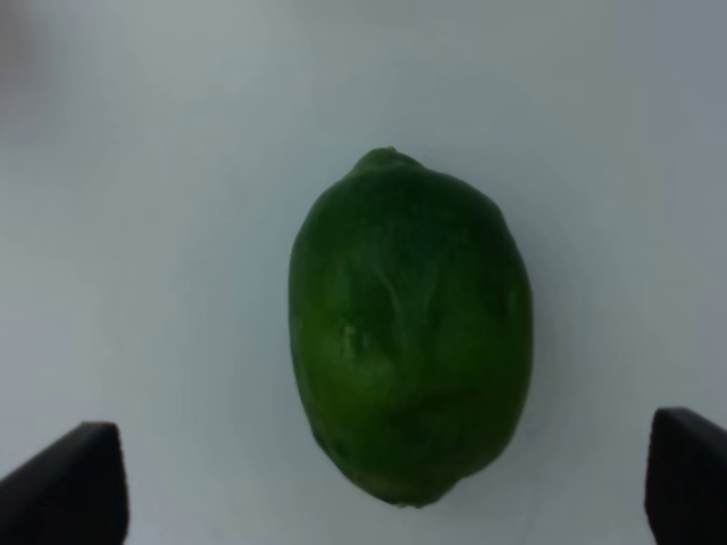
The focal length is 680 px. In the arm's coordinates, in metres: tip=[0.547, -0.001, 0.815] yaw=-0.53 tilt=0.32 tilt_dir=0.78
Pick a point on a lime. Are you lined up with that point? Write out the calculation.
Lime: at (411, 324)
Spot straight below the gripper: (372, 409)
Gap right in the image ≈ 0.009 m
Gap up in the image ≈ 0.018 m
Image right, in the arm's axes = (cos(yaw), sin(yaw)) = (cos(-0.53), sin(-0.53)) = (0.863, -0.506)
Image up, in the arm's axes = (-sin(yaw), cos(yaw)) = (0.506, 0.863)
Move = gap right · image right + gap up · image up = 0.009 · (0.863, -0.506) + 0.018 · (0.506, 0.863) = (0.017, 0.011) m
Target = tip + move = (0.547, -0.001) + (0.017, 0.011) = (0.564, 0.010) m
Length of the move = √(0.017² + 0.011²) = 0.02025 m
Lined up (within 0.02 m)? 0.02025 ≥ 0.02, so no
